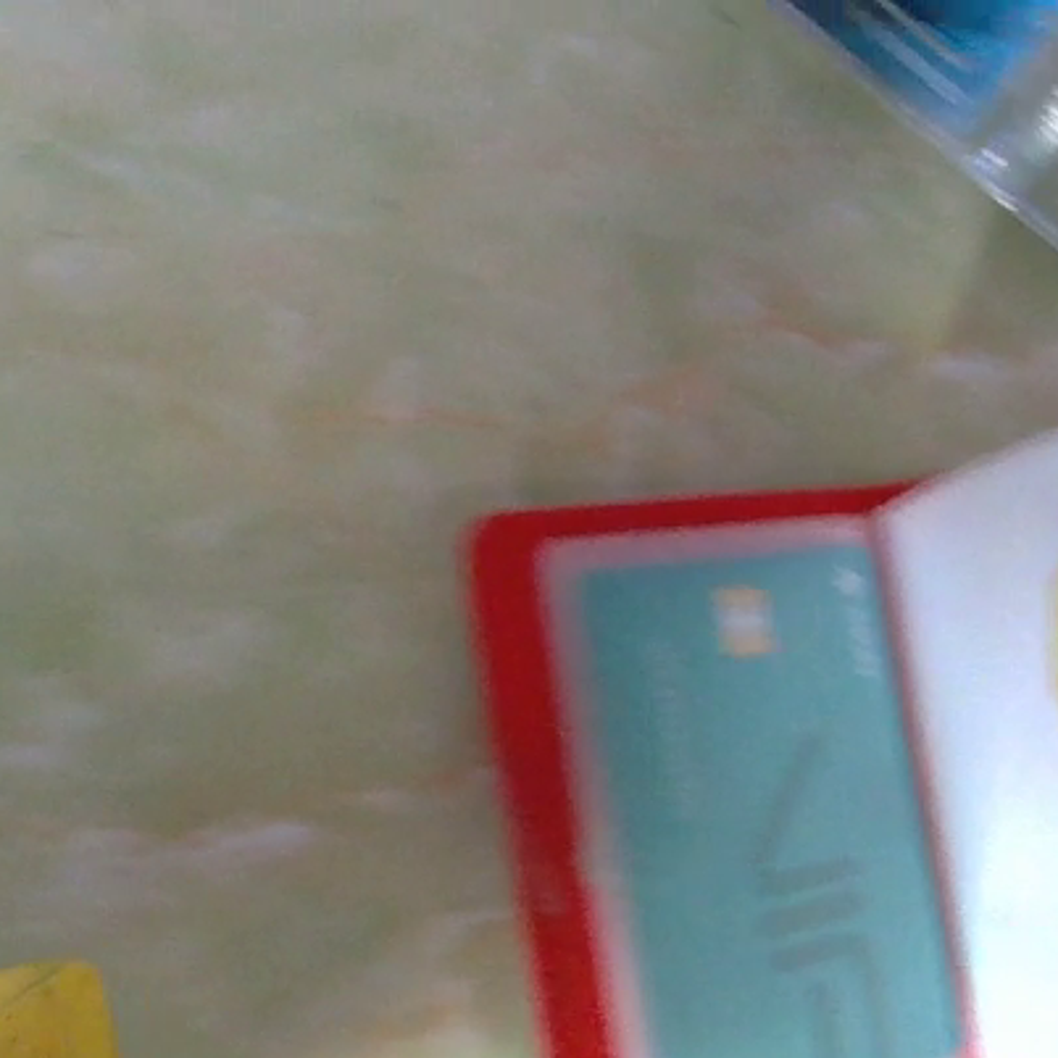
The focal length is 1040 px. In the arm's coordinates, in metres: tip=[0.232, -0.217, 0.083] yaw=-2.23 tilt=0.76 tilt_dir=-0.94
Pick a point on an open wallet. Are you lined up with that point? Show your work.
Open wallet: pixel (525, 898)
Spot straight below the gripper: (519, 917)
Gap right in the image ≈ 0.001 m
Gap up in the image ≈ 0.002 m
Image right, in the arm's axes = (cos(yaw), sin(yaw)) = (cos(-2.23), sin(-2.23)) = (-0.612, -0.790)
Image up, in the arm's axes = (-sin(yaw), cos(yaw)) = (0.790, -0.612)
Move = gap right × image right + gap up × image up = 0.001 × (-0.612, -0.790) + 0.002 × (0.790, -0.612) = (0.001, -0.002) m
Goal = tip + move = (0.232, -0.217) + (0.001, -0.002) = (0.233, -0.219) m
Length of the move = √(0.001² + (-0.002)²) = 0.002 m
Lined up (within 0.02 m)? 0.002 < 0.02, so yes
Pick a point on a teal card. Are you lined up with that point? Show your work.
Teal card: pixel (754, 843)
Spot straight below the gripper: (519, 917)
Gap right in the image ≈ 0.037 m
Gap up in the image ≈ 0.011 m
Image right, in the arm's axes = (cos(yaw), sin(yaw)) = (cos(-2.23), sin(-2.23)) = (-0.612, -0.790)
Image up, in the arm's axes = (-sin(yaw), cos(yaw)) = (0.790, -0.612)
Move = gap right × image right + gap up × image up = 0.037 × (-0.612, -0.790) + 0.011 × (0.790, -0.612) = (-0.014, -0.036) m
Goal = tip + move = (0.232, -0.217) + (-0.014, -0.036) = (0.218, -0.253) m
Length of the move = √((-0.014)² + (-0.036)²) = 0.039 m
Lined up (within 0.02 m)? 0.039 ≥ 0.02, so no
